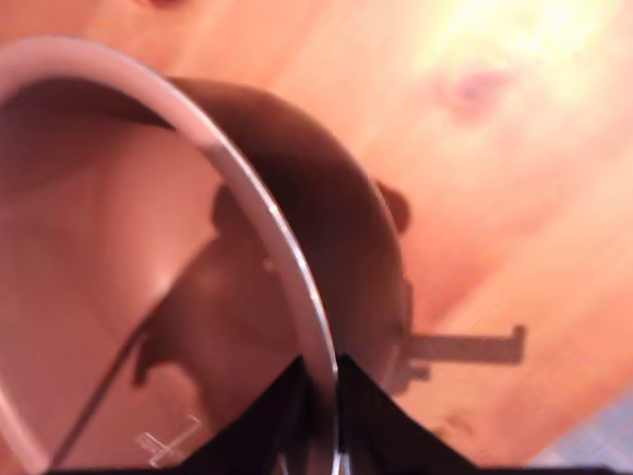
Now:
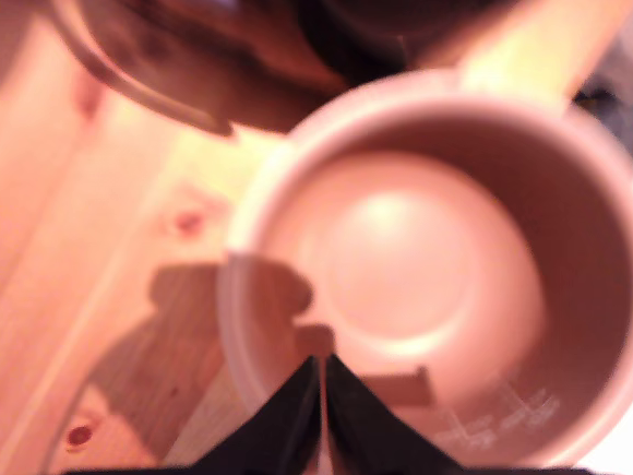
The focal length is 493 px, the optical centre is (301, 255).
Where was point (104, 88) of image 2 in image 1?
out of view
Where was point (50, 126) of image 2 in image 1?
out of view
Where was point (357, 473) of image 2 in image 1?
on the gripper
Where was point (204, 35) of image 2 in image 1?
out of view
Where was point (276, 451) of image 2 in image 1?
on the gripper
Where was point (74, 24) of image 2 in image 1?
out of view
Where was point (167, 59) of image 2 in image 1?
out of view
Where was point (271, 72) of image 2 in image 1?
out of view
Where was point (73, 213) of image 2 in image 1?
[325, 69]
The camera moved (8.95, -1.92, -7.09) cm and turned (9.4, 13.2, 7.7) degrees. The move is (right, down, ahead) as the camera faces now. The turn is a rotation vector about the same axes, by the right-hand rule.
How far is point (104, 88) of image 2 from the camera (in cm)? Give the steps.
Same point in image 1: out of view, so can't triangulate
Estimated depth ≈ 29.9 cm
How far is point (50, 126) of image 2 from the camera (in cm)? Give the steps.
Same point in image 1: out of view, so can't triangulate
Estimated depth ≈ 30.2 cm
